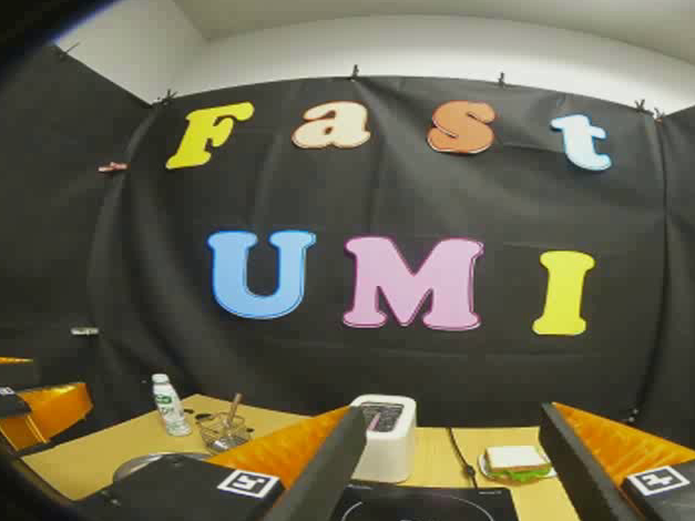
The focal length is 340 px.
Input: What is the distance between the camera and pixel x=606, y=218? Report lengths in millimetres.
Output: Approx. 721 mm.
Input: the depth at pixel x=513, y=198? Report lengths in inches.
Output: Approx. 31.5 in.
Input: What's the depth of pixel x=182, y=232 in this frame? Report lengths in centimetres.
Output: Approx. 98.8 cm.
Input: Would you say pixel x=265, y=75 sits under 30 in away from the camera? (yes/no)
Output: No.
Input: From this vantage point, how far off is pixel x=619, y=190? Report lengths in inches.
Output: Approx. 28.1 in.
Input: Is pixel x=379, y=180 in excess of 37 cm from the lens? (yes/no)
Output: Yes.
